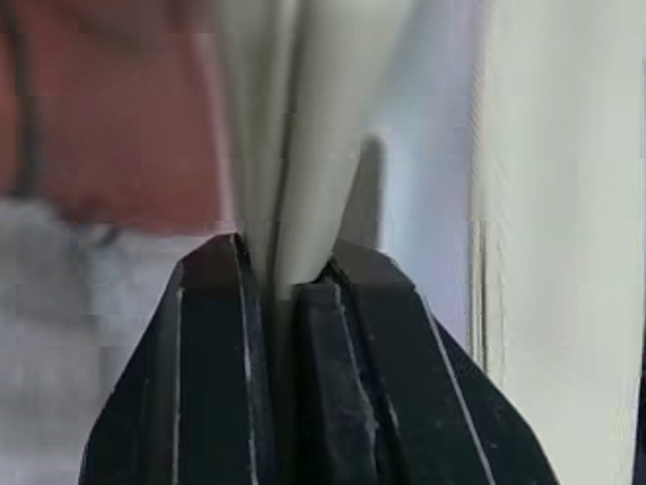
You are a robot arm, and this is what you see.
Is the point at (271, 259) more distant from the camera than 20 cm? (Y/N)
N

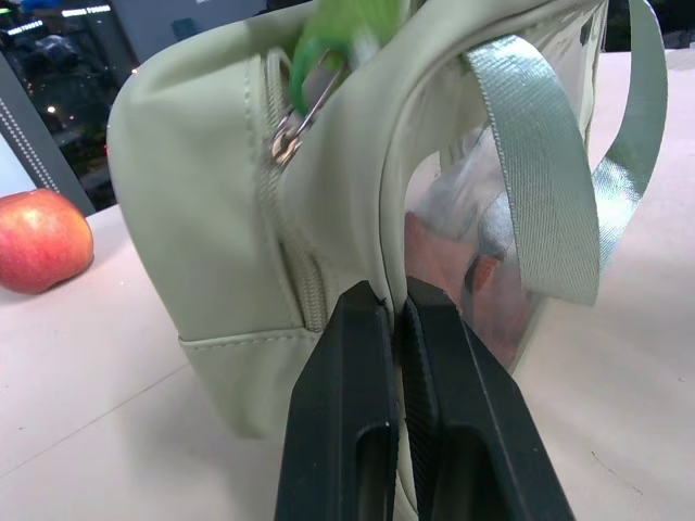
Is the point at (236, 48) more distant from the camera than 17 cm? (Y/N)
N

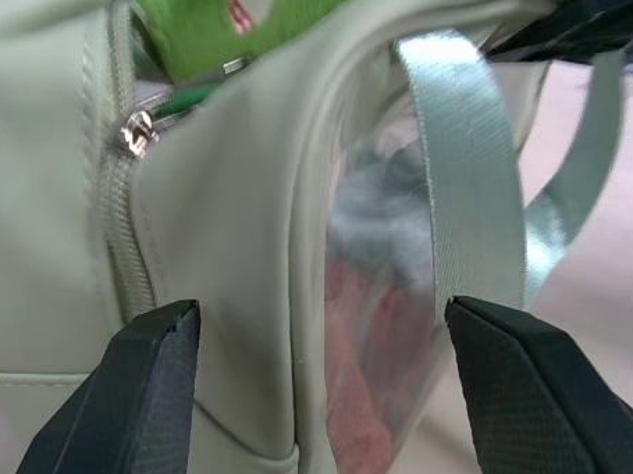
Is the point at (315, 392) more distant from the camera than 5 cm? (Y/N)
Y

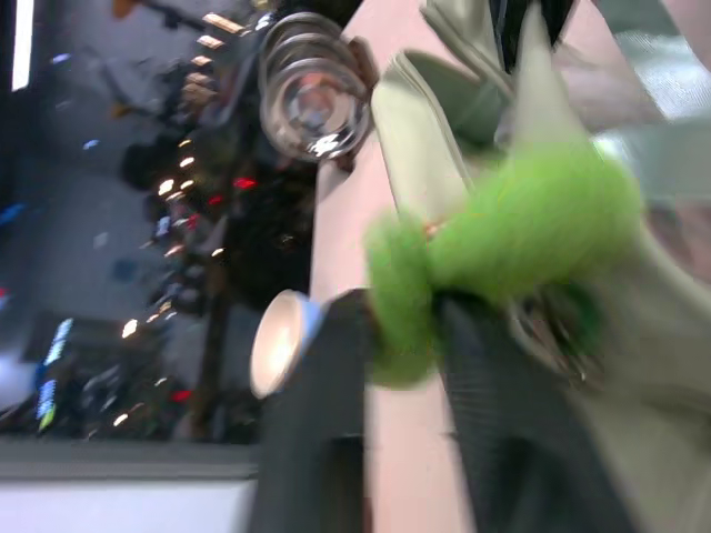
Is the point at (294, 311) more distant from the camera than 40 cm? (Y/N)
Y

